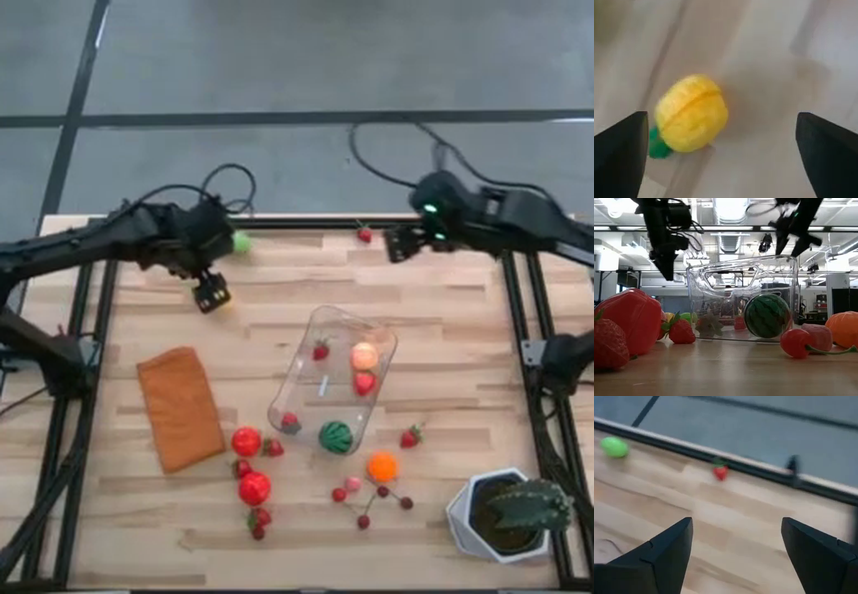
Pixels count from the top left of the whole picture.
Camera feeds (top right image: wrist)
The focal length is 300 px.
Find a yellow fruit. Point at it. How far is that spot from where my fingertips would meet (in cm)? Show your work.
Where the fingertips would meet: pixel (724, 124), depth: about 11.0 cm
Yellow fruit: pixel (690, 114), depth: about 20.5 cm
Ahead = object depth - fingertip depth = 20.5 - 11.0 = 9.5 cm
Right of the fingertips: about -1.4 cm
Down from the fingertips: about 1.0 cm
Total distance = sqrt(ahead^2 + right^2 + down^2) = sqrt(9.5^2 + (-1.4)^2 + 1.0^2) = 9.7 cm
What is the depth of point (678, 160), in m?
0.258
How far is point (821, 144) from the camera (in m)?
0.088
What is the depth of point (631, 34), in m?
0.255
